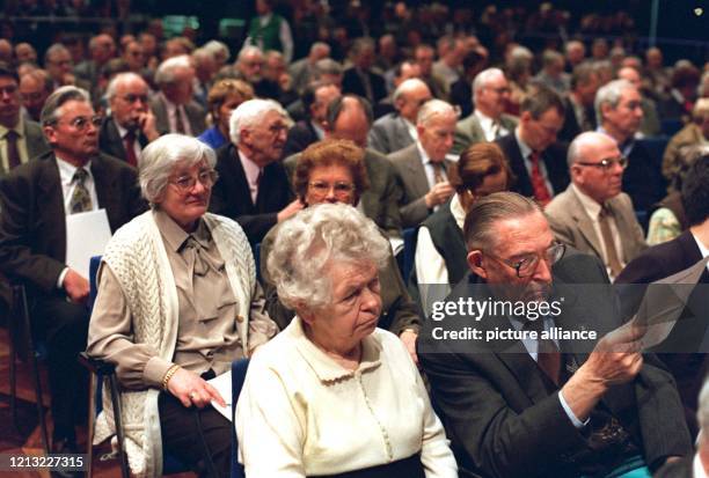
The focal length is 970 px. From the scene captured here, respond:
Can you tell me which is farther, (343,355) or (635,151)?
(635,151)

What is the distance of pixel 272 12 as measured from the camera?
11227 mm

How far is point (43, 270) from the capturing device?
11.7 feet

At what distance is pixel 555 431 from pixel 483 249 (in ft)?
1.53

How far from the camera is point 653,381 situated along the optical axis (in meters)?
2.31

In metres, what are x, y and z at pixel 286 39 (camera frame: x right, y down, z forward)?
(-0.77, -2.27, 11.05)

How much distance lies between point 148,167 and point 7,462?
1021 millimetres

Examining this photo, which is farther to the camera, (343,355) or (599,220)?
(599,220)

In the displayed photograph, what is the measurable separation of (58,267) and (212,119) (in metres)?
1.89

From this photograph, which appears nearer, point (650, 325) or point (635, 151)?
point (650, 325)

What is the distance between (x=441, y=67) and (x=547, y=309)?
817 cm

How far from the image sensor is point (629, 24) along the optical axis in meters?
14.3

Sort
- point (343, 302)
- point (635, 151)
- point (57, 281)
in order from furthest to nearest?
point (635, 151) → point (57, 281) → point (343, 302)

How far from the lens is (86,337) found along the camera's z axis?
3633mm

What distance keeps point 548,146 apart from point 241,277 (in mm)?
2596

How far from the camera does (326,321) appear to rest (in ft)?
7.13

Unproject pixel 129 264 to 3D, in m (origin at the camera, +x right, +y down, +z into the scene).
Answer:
(-0.66, 0.07, 2.83)

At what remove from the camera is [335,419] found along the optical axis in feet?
6.90

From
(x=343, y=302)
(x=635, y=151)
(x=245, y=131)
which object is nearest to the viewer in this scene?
(x=343, y=302)

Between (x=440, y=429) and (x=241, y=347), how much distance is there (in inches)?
35.9

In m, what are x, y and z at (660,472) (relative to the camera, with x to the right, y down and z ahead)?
(0.68, 0.52, 2.16)

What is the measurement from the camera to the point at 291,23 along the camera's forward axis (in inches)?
465

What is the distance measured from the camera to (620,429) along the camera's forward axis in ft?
7.54
